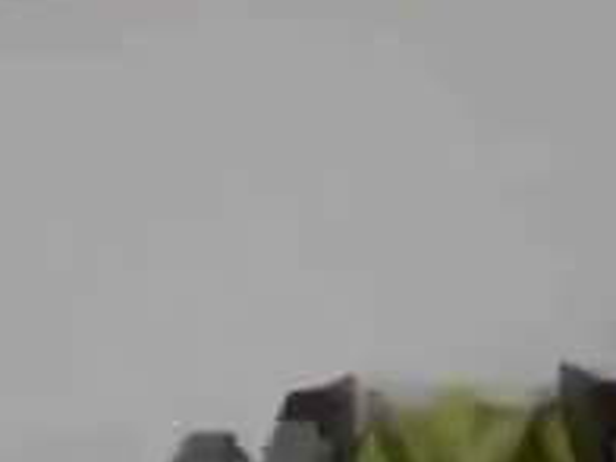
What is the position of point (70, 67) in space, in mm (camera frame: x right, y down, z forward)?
(-86, -60, 386)

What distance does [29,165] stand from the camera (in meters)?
0.335

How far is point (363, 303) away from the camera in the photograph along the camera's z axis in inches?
10.45

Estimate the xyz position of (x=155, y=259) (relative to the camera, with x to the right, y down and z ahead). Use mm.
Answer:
(-41, 7, 290)

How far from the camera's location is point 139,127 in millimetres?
348

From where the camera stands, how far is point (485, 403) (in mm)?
234

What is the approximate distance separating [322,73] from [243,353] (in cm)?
13.9

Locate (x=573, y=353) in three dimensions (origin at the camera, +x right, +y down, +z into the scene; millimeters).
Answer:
(63, 29, 243)

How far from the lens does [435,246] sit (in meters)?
0.281

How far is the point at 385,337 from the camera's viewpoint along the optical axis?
0.837 feet

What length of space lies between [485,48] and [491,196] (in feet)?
0.300

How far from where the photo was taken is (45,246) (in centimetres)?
30.1

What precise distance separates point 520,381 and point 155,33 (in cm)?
22.6

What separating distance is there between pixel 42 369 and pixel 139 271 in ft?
0.128

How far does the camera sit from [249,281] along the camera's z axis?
27.8 cm

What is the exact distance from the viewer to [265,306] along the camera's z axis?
0.883 ft
